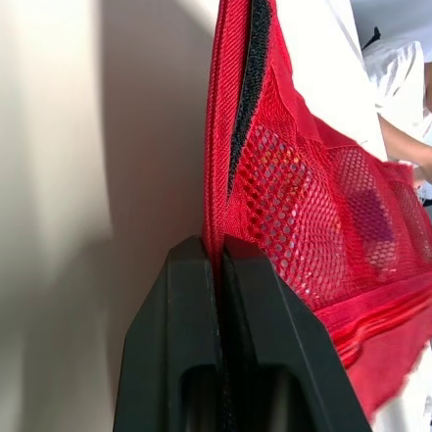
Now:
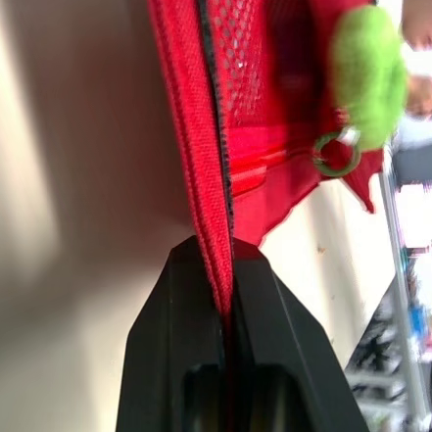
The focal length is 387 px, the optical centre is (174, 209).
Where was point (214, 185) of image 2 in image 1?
moved
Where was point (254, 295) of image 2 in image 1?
on the gripper
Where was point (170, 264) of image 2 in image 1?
on the gripper
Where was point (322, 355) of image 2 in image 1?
on the gripper
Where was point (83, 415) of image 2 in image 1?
out of view
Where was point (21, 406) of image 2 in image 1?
out of view
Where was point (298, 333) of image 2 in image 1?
on the gripper
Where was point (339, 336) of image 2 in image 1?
out of view
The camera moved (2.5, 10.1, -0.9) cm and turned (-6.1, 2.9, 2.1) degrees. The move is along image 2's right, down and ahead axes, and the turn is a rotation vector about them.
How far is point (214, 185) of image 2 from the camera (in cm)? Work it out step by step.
Match in image 1: it moved, so can't triangulate
Depth by eye: about 7.0 cm
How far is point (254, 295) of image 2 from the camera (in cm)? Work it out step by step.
Match in image 1: it moves with the camera, so can't triangulate
Depth by eye: about 6.5 cm
